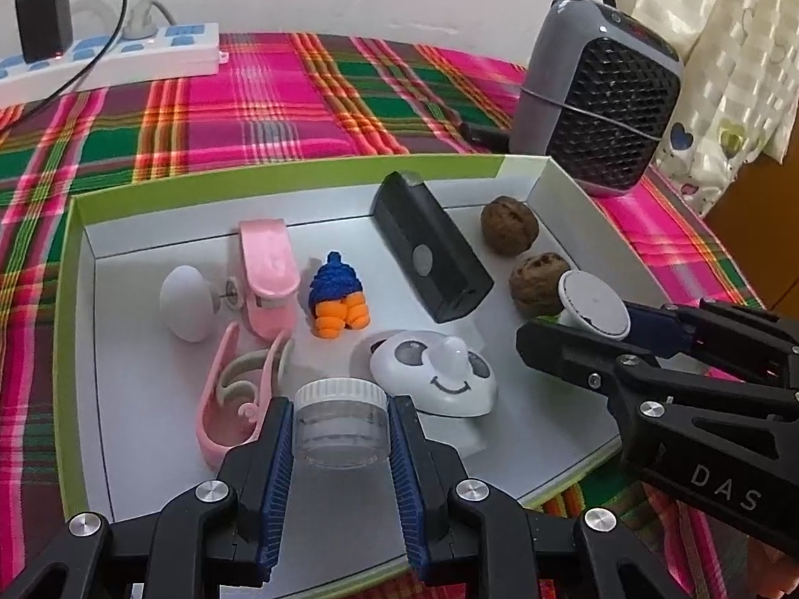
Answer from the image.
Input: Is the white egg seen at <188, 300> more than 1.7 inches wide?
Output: No.
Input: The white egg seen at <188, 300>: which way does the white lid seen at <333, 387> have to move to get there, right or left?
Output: Left.
